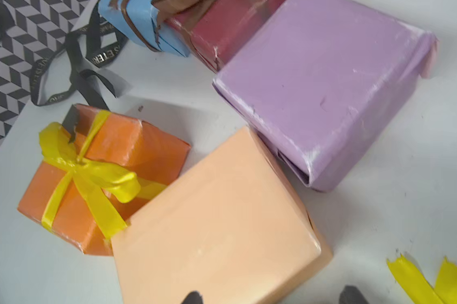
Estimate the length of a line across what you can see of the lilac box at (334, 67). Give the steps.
Actual size ≈ 13.4 cm
Edge pixels: (265, 142), (384, 14)
Apparent size = √((384 − 265)² + (142 − 14)²) = 175 px
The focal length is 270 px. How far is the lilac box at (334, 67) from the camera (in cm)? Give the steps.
Depth = focal length × actual size ÷ apparent size = 270 × 13.4 ÷ 175 = 20.7 cm
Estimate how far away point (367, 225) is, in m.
0.238
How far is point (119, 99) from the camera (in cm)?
42.4
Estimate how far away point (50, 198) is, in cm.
27.7
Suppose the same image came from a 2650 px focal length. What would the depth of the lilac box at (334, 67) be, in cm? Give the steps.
Depth = focal length × actual size ÷ apparent size = 2650 × 13.4 ÷ 175 = 202.9 cm
